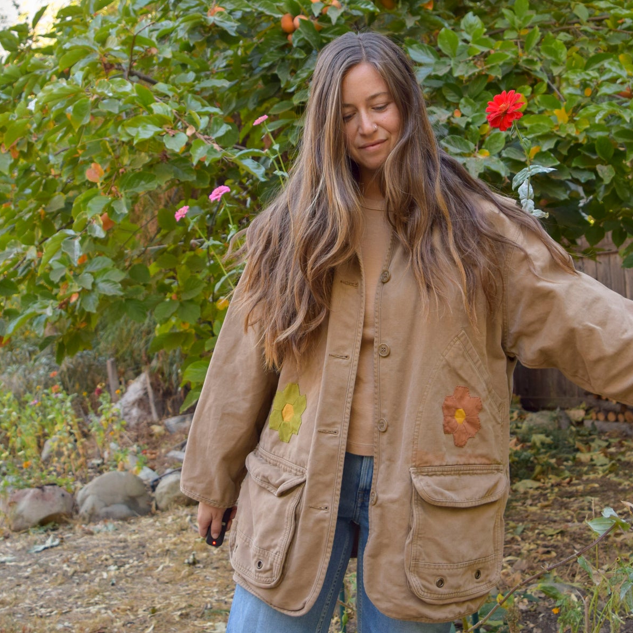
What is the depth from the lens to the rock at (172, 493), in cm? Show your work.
Edge pixels: (158, 509), (193, 499)
True size parallel to the image plane ≈ 19.9 cm
Apparent size = √((193 − 158)² + (509 − 499)²) = 36 px
Focal length ≈ 830 px
Distance = focal length × true size / apparent size = 830 × 19.9 / 36 = 458.8 cm
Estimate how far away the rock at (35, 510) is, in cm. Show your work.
Edge pixels: (6, 514), (72, 495)
True size parallel to the image plane ≈ 36.1 cm
Apparent size = √((72 − 6)² + (514 − 495)²) = 69 px
Distance = focal length × true size / apparent size = 830 × 36.1 / 69 = 434.2 cm
